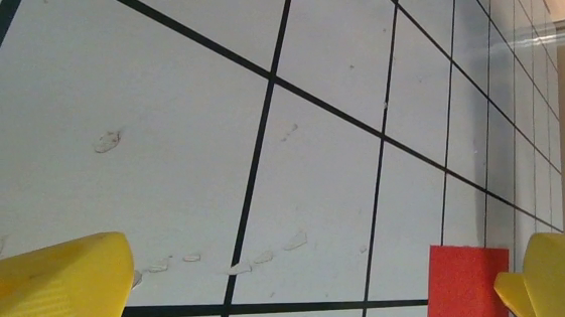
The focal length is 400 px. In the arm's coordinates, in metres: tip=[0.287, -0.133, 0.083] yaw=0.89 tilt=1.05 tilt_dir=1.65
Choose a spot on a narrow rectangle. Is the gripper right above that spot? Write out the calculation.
Narrow rectangle: at (466, 313)
Spot straight below the gripper: (160, 227)
Offset right in the picture ≈ 0.281 m
Offset up in the picture ≈ -0.094 m
Picture right, in the arm's axes = (cos(yaw), sin(yaw)) = (cos(0.89), sin(0.89)) = (0.629, 0.777)
Picture up, in the arm's axes = (-sin(yaw), cos(yaw)) = (-0.777, 0.629)
Move = offset right * picture right + offset up * picture up = 0.281 * (0.629, 0.777) + (-0.094) * (-0.777, 0.629) = (0.250, 0.159) m
Goal = tip + move = (0.287, -0.133) + (0.250, 0.159) = (0.537, 0.026) m
Distance to move = sqrt(0.250^2 + 0.159^2) = 0.296 m
Lined up (within 0.02 m)? 0.296 >= 0.02, so no
